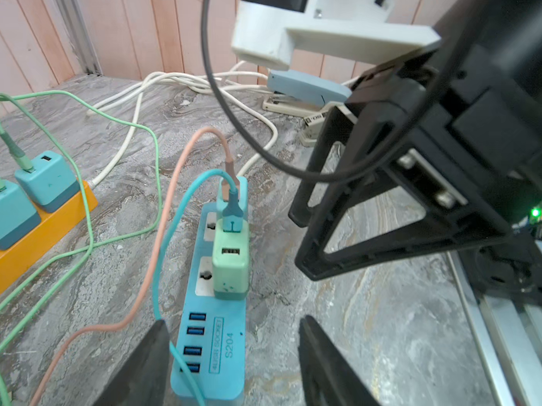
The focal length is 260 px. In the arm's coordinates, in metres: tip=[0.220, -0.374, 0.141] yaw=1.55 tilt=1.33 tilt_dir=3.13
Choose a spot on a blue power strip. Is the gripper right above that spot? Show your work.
Blue power strip: at (211, 341)
Going straight down, the gripper lands at: (243, 398)
Offset right in the picture: about -0.021 m
Offset up in the picture: about 0.030 m
Picture right, in the arm's axes = (cos(yaw), sin(yaw)) = (cos(1.55), sin(1.55)) = (0.021, 1.000)
Picture up, in the arm's axes = (-sin(yaw), cos(yaw)) = (-1.000, 0.021)
Move = offset right * picture right + offset up * picture up = -0.021 * (0.021, 1.000) + 0.030 * (-1.000, 0.021) = (-0.030, -0.020) m
Goal = tip + move = (0.220, -0.374) + (-0.030, -0.020) = (0.190, -0.394) m
Distance to move = sqrt((-0.030)^2 + (-0.020)^2) = 0.036 m
Lined up (within 0.02 m)? 0.036 >= 0.02, so no
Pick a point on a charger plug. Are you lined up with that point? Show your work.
Charger plug: at (48, 183)
Going straight down, the gripper lands at: (243, 398)
Offset right in the picture: about -0.182 m
Offset up in the picture: about 0.149 m
Picture right, in the arm's axes = (cos(yaw), sin(yaw)) = (cos(1.55), sin(1.55)) = (0.021, 1.000)
Picture up, in the arm's axes = (-sin(yaw), cos(yaw)) = (-1.000, 0.021)
Move = offset right * picture right + offset up * picture up = -0.182 * (0.021, 1.000) + 0.149 * (-1.000, 0.021) = (-0.153, -0.179) m
Goal = tip + move = (0.220, -0.374) + (-0.153, -0.179) = (0.067, -0.553) m
Distance to move = sqrt((-0.153)^2 + (-0.179)^2) = 0.235 m
Lined up (within 0.02 m)? 0.235 >= 0.02, so no
